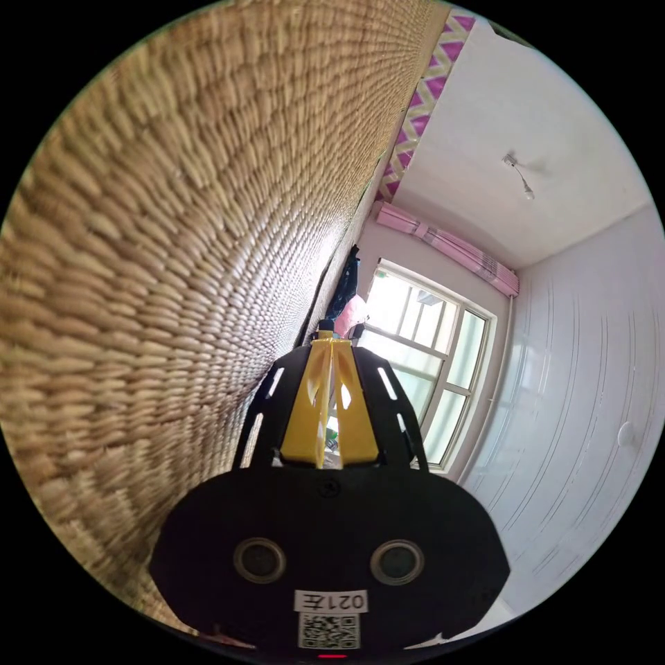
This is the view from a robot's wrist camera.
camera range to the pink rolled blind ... 193 cm.
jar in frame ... NO.
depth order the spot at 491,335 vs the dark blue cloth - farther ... The spot at 491,335.
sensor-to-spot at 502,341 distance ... 206 cm.
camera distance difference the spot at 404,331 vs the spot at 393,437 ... 209 cm.
